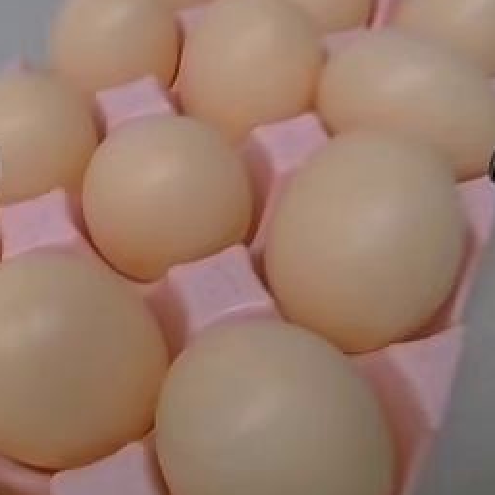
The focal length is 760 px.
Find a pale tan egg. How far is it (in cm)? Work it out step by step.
Pixel: (274, 443)
Edge pixels: (157, 443), (388, 434)
Apparent size = √((388 − 157)² + (443 − 434)²) = 231 px
Physical size ≈ 4.0 cm
Depth = focal length × physical size / apparent size = 760 × 4.0 / 231 = 13.2 cm
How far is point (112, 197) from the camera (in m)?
0.161
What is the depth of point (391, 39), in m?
0.191
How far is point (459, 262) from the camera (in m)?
0.159
